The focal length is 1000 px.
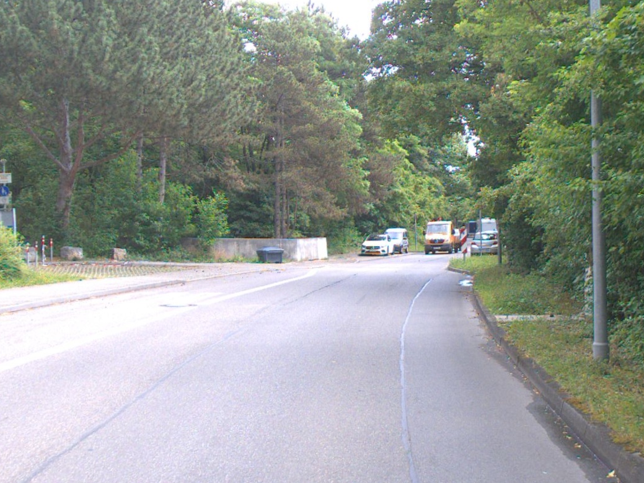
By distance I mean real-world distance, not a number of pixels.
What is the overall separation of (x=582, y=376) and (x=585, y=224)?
14.3 feet

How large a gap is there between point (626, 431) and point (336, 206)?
157ft

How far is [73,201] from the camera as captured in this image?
41.8 meters

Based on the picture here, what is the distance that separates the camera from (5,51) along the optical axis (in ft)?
115

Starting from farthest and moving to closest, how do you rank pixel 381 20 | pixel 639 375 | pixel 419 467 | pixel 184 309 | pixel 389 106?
pixel 381 20 → pixel 389 106 → pixel 184 309 → pixel 639 375 → pixel 419 467

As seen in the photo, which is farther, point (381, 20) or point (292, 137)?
point (292, 137)

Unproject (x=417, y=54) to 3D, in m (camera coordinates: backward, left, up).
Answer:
(-23.86, -2.29, 4.26)

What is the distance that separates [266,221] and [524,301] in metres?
41.6

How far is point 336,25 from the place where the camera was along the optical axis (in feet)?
209

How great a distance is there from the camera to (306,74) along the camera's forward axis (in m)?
54.0

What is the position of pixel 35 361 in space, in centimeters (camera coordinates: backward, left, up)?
(-1155, 329, -131)

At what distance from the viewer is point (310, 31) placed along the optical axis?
64.4m

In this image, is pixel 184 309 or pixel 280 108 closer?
pixel 184 309

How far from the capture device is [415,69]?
82.7 feet

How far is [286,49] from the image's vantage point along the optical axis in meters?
53.0

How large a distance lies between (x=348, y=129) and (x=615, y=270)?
49.5m

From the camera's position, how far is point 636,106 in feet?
33.3

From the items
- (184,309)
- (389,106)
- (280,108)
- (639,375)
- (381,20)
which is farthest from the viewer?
(280,108)

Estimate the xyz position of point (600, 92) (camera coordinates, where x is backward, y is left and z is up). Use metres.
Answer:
(-8.62, -2.41, 1.24)

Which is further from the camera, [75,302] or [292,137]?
[292,137]

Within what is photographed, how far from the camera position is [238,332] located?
14963mm

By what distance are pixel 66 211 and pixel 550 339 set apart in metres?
32.5

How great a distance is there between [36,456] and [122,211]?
3659 cm
